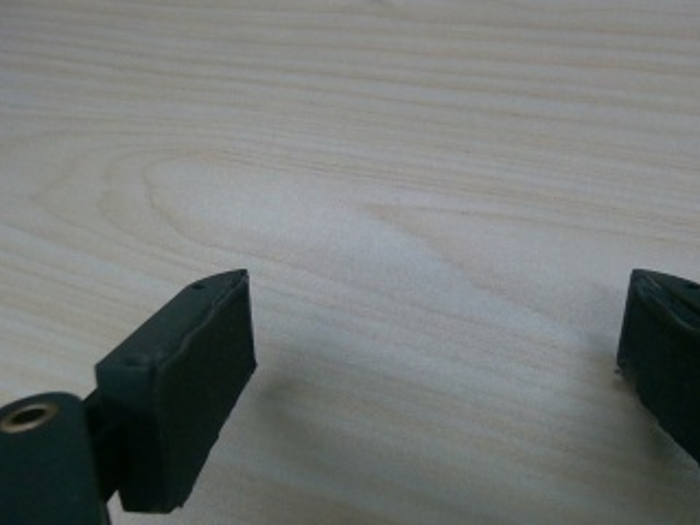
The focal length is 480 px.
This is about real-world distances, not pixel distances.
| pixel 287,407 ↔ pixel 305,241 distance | 1.7 in. |
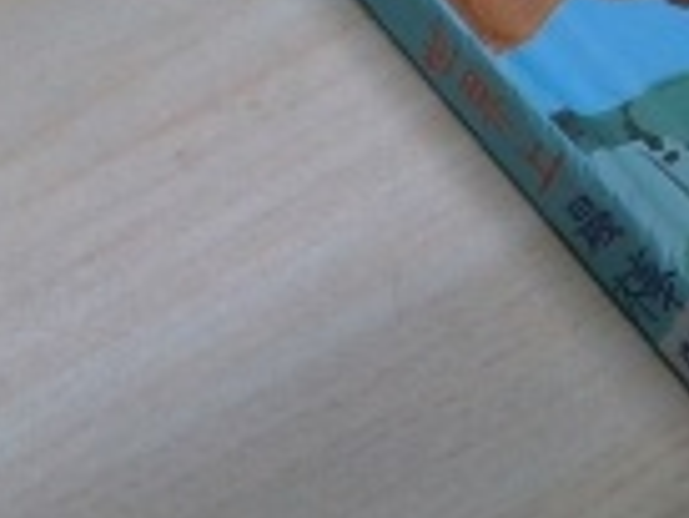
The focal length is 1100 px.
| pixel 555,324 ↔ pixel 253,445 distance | 1.4 in. |
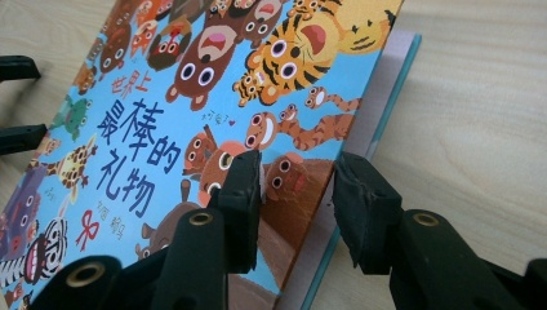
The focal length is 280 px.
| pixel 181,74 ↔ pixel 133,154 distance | 2.5 in. |
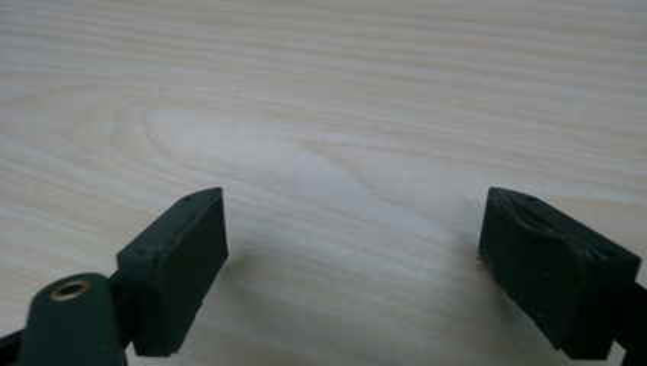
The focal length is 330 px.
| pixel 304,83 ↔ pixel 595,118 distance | 4.6 in. |
